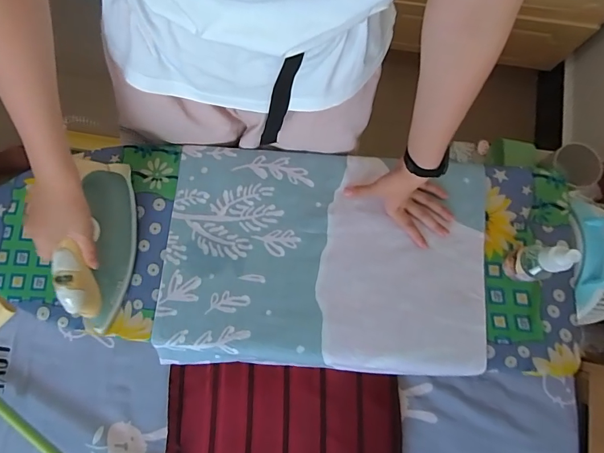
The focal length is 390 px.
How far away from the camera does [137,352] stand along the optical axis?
0.738 meters

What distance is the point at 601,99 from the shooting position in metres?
1.078

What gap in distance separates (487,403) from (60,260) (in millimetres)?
741

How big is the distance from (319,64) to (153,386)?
24.91 inches

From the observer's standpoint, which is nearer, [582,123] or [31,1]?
[31,1]

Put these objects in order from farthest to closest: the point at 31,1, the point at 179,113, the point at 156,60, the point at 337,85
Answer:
the point at 179,113
the point at 337,85
the point at 156,60
the point at 31,1

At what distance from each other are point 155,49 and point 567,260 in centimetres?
53.0

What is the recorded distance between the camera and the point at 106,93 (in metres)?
0.916

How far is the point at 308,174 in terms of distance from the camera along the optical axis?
0.610 m

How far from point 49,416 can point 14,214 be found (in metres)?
0.391

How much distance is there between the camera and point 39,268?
1.835 ft

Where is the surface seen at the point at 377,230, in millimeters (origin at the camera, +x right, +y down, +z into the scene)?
(111, 6, 598)

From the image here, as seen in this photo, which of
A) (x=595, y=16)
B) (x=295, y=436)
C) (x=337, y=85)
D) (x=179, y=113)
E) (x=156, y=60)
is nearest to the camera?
(x=156, y=60)

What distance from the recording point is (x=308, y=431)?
2.222ft

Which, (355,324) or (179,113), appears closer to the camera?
(179,113)

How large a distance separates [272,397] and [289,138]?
0.448 metres

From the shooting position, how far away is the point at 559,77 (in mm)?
1304

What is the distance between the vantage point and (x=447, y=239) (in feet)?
1.958

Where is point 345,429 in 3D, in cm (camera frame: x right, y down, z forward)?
(7.3, 34.6, 67.8)

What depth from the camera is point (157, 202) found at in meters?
0.589

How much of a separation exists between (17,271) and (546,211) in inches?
31.10

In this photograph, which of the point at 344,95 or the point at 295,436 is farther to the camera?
the point at 295,436

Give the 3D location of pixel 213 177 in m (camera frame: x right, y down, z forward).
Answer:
(-0.138, -0.076, 0.602)
